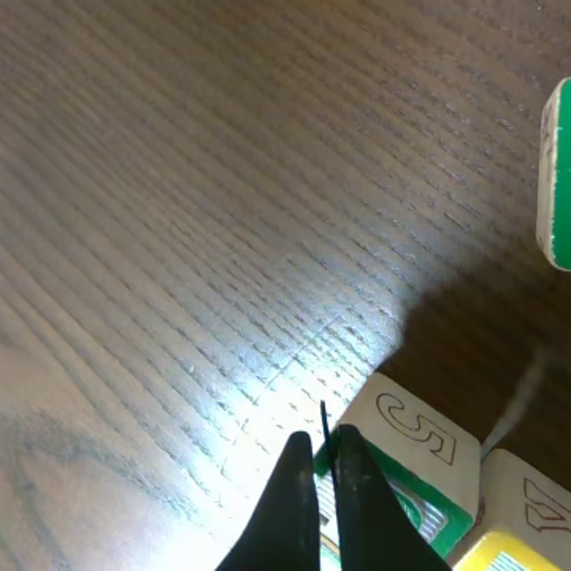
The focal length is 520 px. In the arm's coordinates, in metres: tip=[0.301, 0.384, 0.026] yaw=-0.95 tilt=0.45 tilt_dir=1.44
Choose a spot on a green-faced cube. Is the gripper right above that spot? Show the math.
Green-faced cube: pixel (433, 511)
Where the gripper would land: (358, 409)
Error right in the image ≈ 0.022 m
Error up in the image ≈ -0.006 m
Image right, in the arm's axes = (cos(yaw), sin(yaw)) = (cos(-0.95), sin(-0.95)) = (0.582, -0.813)
Image up, in the arm's axes = (-sin(yaw), cos(yaw)) = (0.813, 0.582)
Move = error right · image right + error up · image up = 0.022 · (0.582, -0.813) + (-0.006) · (0.813, 0.582) = (0.008, -0.021) m
Goal = tip + move = (0.301, 0.384) + (0.008, -0.021) = (0.309, 0.363) m
Distance to move = √(0.008² + (-0.021)²) = 0.022 m
Lined up (within 0.02 m)? 0.022 ≥ 0.02, so no
